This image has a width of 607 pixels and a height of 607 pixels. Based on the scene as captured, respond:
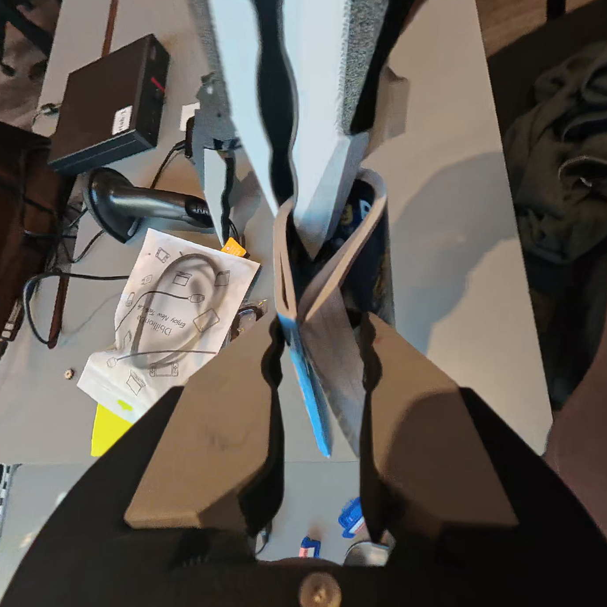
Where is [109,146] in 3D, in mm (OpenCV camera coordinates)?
(-280, -221, 569)

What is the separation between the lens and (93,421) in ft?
1.426

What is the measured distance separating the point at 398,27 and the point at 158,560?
13.5 centimetres

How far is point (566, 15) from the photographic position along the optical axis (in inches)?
27.44

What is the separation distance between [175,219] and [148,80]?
0.264m

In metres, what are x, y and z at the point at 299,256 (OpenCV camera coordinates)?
(-0.001, -0.019, 0.163)

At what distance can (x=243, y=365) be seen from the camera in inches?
3.97

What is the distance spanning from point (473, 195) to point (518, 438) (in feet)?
1.051

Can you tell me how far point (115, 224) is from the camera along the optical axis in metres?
0.485

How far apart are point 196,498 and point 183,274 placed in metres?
0.388

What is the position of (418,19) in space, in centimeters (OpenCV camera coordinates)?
(13.4, -32.0, 44.8)

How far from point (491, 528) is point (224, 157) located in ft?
1.294

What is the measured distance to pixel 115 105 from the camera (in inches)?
22.87

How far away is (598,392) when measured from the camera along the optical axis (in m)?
0.225

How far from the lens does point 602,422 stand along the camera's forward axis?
0.212 meters

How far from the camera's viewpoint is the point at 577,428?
0.222 m

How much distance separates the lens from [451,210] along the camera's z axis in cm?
34.7

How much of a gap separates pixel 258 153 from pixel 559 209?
1.889 feet
